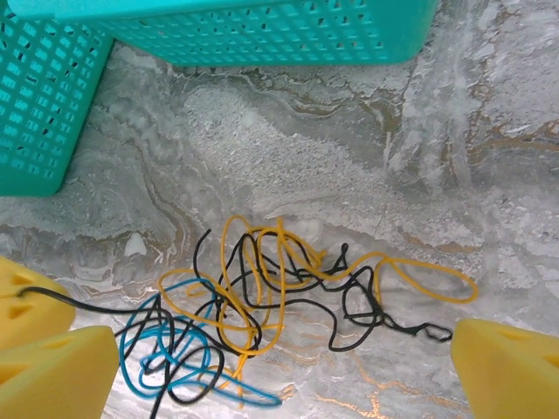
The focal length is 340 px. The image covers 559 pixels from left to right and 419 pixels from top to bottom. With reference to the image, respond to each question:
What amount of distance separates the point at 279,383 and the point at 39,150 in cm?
25.7

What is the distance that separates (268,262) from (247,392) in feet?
0.25

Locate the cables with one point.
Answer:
[262,305]

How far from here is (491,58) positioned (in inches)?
7.24

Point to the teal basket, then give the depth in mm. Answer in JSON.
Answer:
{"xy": [262, 35], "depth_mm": 186}

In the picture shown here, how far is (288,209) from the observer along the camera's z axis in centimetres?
21.2

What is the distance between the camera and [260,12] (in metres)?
0.16

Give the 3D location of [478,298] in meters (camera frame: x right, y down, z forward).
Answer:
(0.094, 0.042, 0.161)

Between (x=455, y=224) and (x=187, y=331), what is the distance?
0.558 ft

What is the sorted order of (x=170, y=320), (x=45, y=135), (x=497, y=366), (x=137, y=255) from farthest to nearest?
1. (x=45, y=135)
2. (x=137, y=255)
3. (x=170, y=320)
4. (x=497, y=366)

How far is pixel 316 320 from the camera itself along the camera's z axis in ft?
0.62

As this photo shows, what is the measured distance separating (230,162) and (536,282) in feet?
0.61

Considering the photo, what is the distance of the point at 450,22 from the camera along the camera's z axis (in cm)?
19.8

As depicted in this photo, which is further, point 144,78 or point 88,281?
point 144,78

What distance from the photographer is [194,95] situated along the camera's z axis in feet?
0.88

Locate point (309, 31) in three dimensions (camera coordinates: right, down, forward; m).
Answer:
(0.015, -0.090, 0.172)

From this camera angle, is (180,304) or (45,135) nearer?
(180,304)

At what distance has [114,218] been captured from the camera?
0.27 m

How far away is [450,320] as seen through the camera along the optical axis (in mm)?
163
